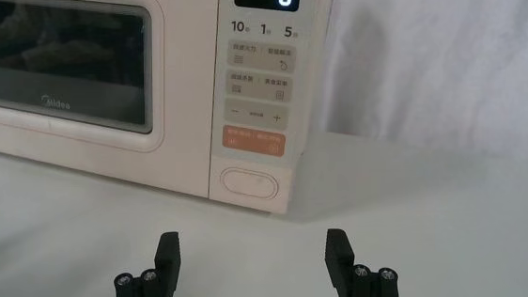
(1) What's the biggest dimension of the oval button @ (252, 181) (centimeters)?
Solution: 5.8
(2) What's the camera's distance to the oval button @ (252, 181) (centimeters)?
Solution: 35.8
